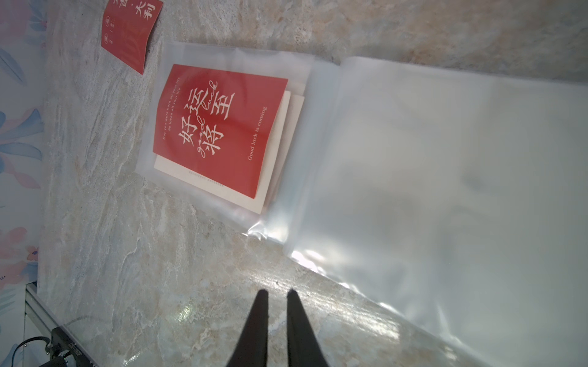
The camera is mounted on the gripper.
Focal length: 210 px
Could you work out the full three-part move from my fingertips to the red card seen at (217,107)? Roughly is fine.
=> Move the gripper 6 centimeters to the left, 6 centimeters up and 14 centimeters forward.
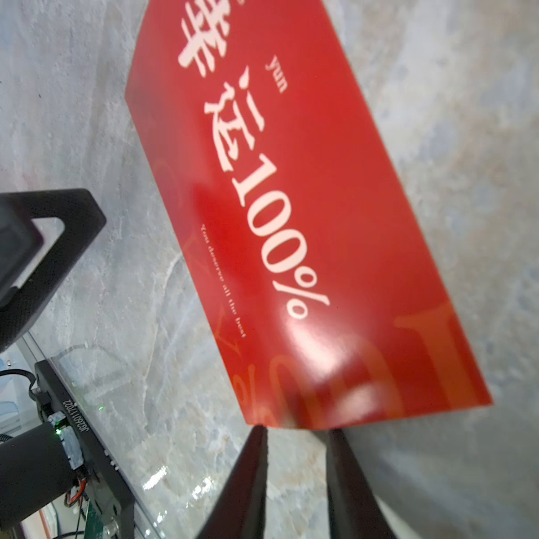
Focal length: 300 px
Could you work out the full three-part move from my fingertips to the red card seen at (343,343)? Roughly is fine.
=> Move the gripper 1 centimeter to the right, 3 centimeters up and 1 centimeter forward.
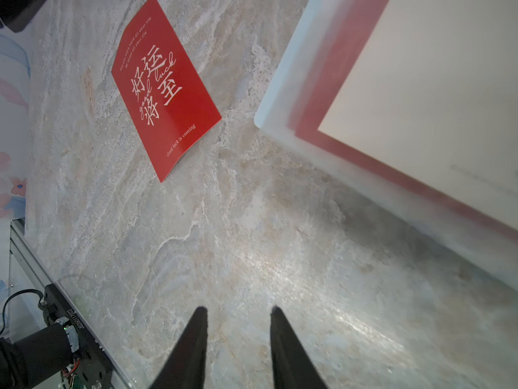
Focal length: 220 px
Could you work out the full three-part move from my fingertips to the red card seen at (170,107)? Roughly is fine.
=> Move the gripper 7 centimeters to the left, 6 centimeters up and 16 centimeters forward.
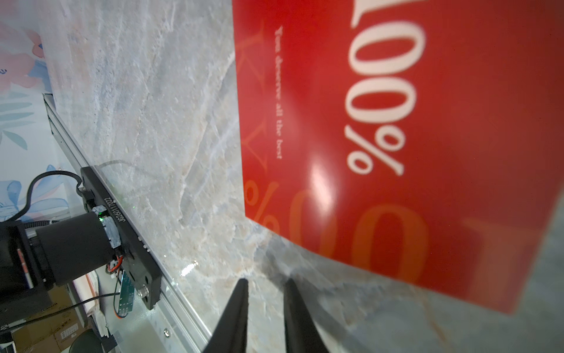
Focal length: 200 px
Could you work out the full three-part move from my fingertips to the red card? Roughly is fine.
=> Move the gripper 3 centimeters to the right, 8 centimeters up and 1 centimeter back.
